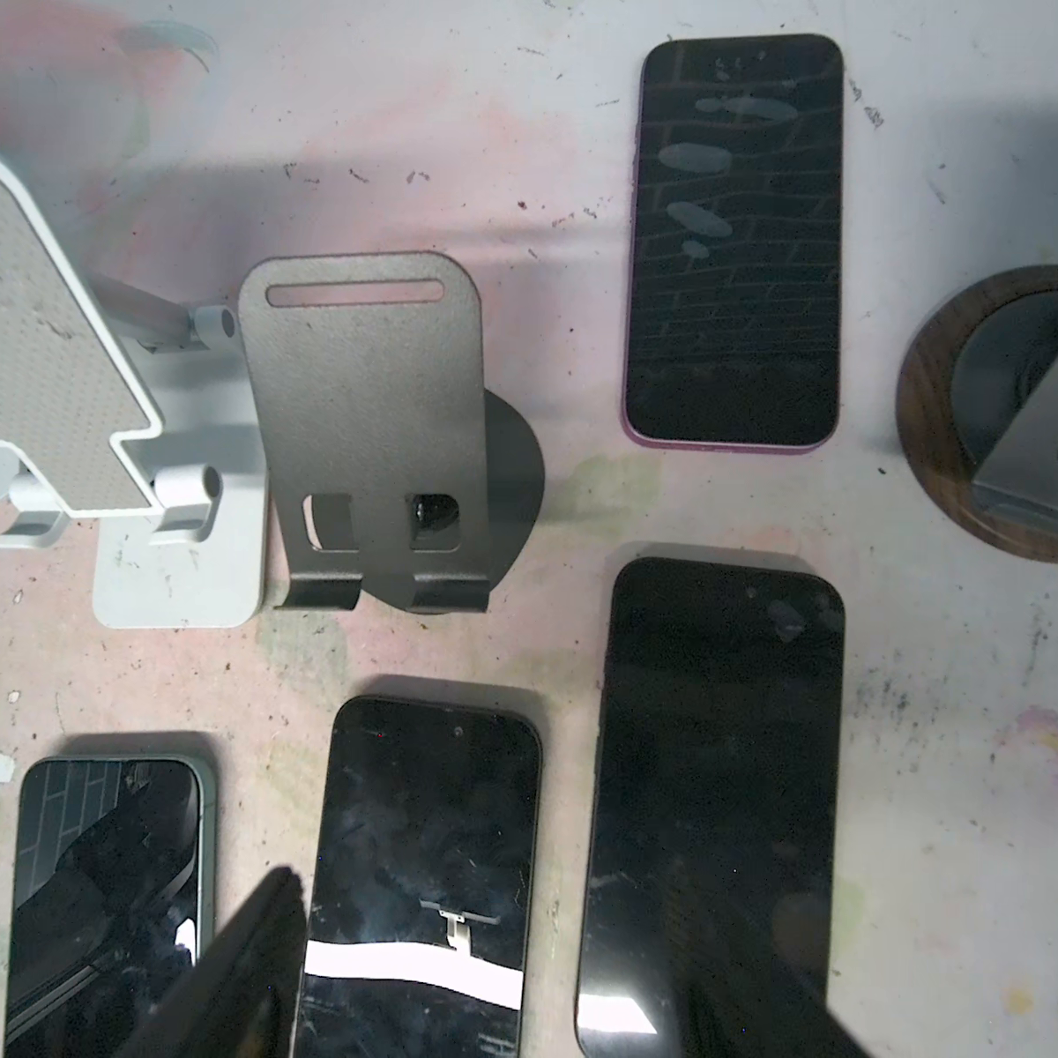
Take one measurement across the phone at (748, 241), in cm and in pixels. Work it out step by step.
Physical span ~ 7.0 cm
Edge pixels: (633, 239), (839, 243)
Apparent span = sqrt((839 - 633)**2 + (243 - 239)**2) = 206 px
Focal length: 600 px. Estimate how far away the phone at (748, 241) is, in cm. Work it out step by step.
Depth = focal length * physical span / apparent span = 600 * 7.0 / 206 = 20.4 cm
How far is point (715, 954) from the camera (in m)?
0.074
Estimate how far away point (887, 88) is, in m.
0.222
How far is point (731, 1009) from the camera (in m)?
0.068
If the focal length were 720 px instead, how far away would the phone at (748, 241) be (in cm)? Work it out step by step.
Depth = focal length * physical span / apparent span = 720 * 7.0 / 206 = 24.5 cm
